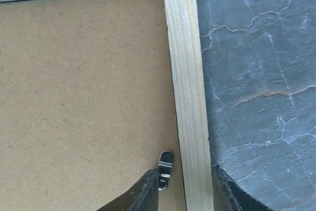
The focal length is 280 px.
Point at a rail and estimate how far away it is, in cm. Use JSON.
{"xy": [184, 84], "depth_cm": 14.9}
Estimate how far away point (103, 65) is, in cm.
14.7
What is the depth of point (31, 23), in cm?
14.0
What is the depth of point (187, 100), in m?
0.152
